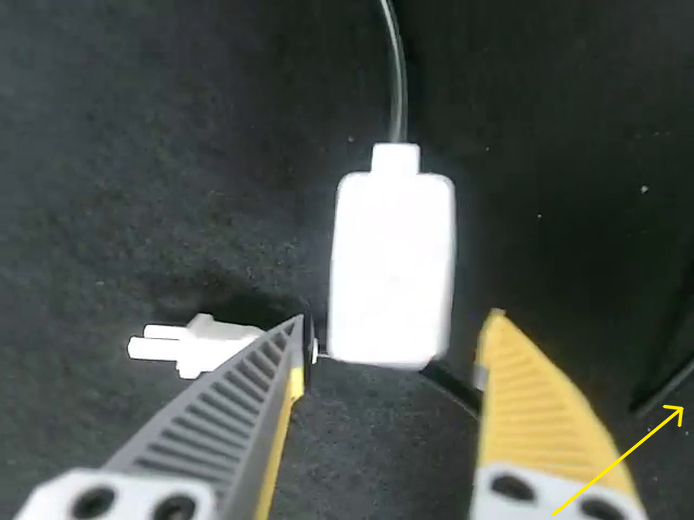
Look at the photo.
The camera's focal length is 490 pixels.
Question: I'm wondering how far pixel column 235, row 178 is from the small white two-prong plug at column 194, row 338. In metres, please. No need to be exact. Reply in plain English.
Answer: Roughly 0.05 m in a straight line.

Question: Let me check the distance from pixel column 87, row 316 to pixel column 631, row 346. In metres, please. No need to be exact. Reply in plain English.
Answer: Close to 0.17 m.

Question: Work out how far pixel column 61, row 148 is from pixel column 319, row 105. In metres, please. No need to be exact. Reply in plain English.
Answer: They're about 0.07 m apart.

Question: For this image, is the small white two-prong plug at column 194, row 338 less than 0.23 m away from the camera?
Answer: yes

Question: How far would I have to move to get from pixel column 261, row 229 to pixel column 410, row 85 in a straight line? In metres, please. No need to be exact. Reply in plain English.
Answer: approx 0.06 m

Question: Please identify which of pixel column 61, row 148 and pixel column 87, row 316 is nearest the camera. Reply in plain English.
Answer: Pixel column 61, row 148 is in front.

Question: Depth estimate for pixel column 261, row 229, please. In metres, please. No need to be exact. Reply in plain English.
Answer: Somewhere near 0.14 m.

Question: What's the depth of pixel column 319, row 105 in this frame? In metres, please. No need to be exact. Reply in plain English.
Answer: It's about 0.13 m away.

